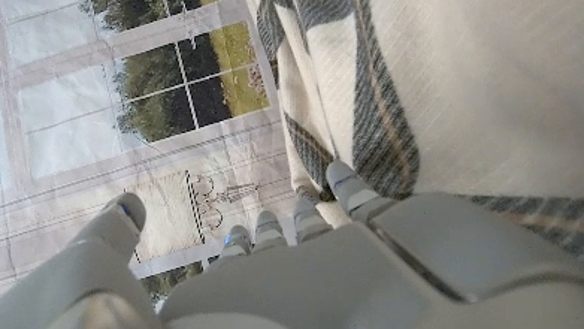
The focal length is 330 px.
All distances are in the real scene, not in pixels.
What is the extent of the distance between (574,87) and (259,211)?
1.450 ft

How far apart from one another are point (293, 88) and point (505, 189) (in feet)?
0.86

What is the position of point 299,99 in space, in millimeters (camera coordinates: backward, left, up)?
(-388, -5, 67)

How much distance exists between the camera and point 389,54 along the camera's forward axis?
0.652 feet

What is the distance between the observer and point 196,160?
20.62 inches

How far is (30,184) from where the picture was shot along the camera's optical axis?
471 millimetres

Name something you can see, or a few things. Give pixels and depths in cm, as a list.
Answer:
- scarf [495, 27]: 14.1 cm

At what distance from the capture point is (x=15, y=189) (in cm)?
46.7

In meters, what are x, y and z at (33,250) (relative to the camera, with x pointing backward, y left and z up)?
(-0.457, 0.415, -0.128)

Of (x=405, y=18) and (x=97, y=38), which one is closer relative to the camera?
(x=405, y=18)

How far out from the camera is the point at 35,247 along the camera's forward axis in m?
0.46

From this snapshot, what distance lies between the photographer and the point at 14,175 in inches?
18.50

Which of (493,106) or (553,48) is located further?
(493,106)

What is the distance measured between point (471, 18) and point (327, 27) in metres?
0.12

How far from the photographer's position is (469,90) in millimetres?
157

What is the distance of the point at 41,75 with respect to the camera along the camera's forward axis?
0.50m

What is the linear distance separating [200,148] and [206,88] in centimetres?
9.5

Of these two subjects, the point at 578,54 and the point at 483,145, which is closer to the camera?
the point at 578,54
